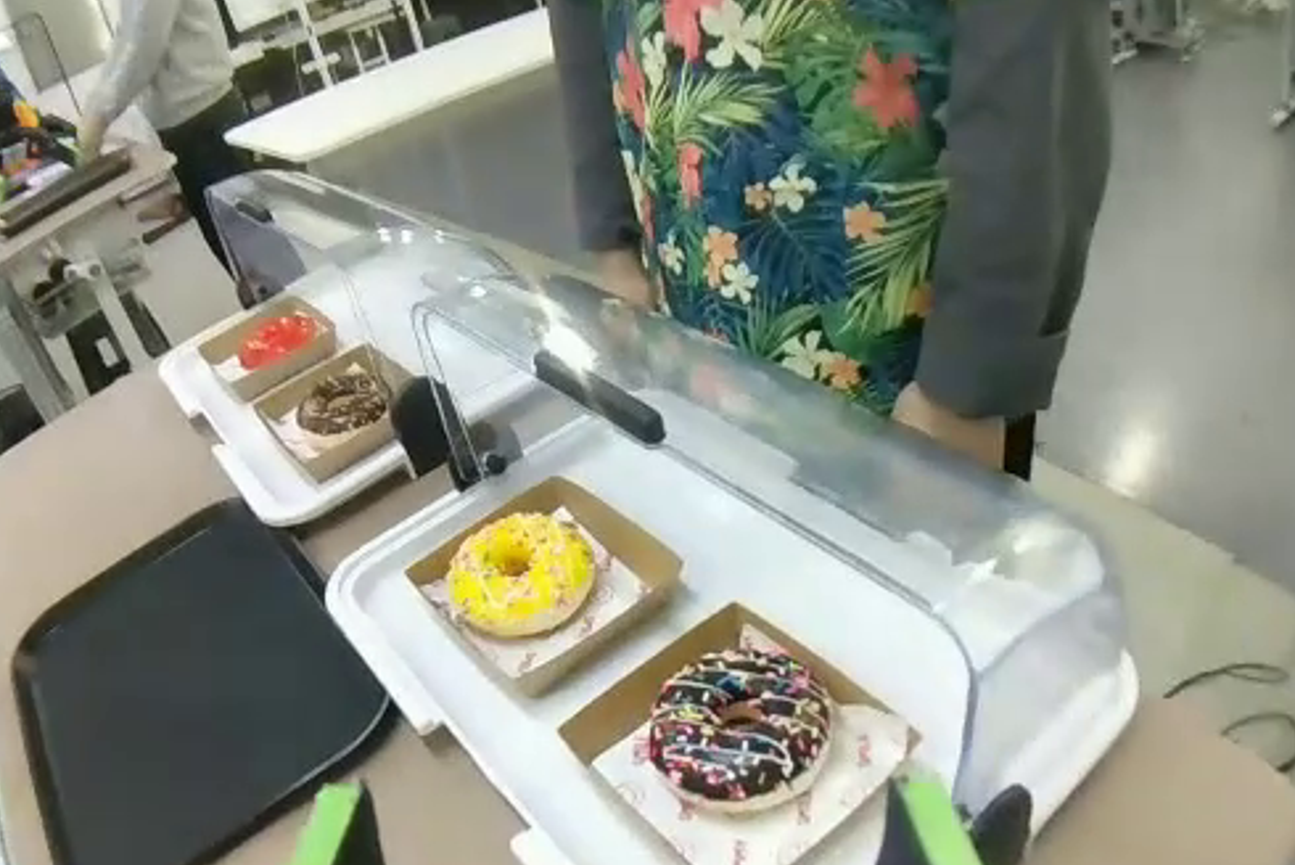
The breadth of the yellow donut near (524, 572) is about nine centimetres.
Of the black tray near (196, 691) and the white tray near (265, 474), the one in front from the camera's view is the black tray.
